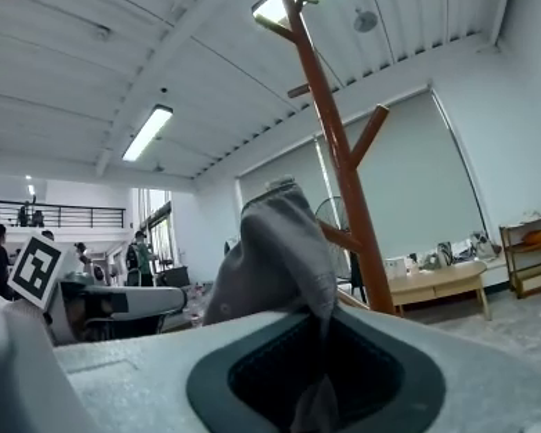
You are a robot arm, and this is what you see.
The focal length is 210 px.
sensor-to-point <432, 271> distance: 6ft
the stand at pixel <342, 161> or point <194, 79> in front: the stand at pixel <342, 161>
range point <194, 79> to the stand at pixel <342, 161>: 8ft
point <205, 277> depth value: 15ft
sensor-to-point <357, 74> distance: 7ft
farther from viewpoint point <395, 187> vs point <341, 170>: point <395, 187>
